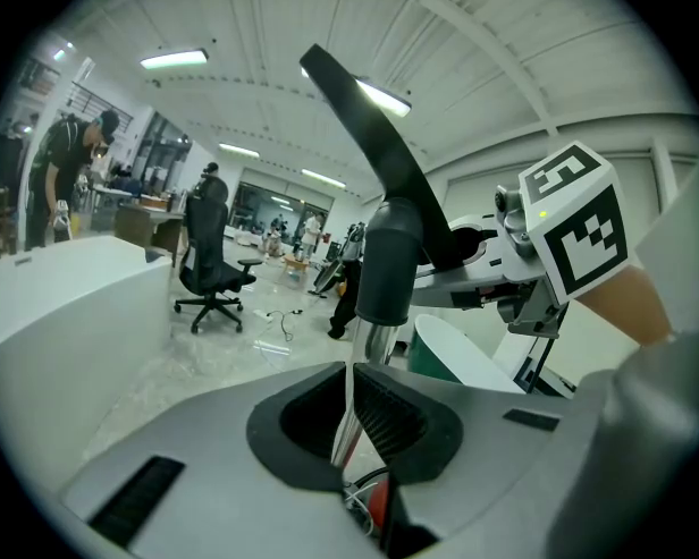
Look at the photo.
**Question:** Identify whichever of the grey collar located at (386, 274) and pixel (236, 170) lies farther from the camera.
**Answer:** Pixel (236, 170) is further away.

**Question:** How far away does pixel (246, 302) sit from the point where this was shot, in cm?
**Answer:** Its depth is about 179.9 cm.

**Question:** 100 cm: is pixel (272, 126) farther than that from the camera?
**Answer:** Yes

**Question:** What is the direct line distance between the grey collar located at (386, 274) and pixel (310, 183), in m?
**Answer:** It comes to 5.247 m.

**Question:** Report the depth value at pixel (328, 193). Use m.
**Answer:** Estimated at 4.591 m.

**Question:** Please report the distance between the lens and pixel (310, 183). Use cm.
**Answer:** Somewhere near 442.5 cm.

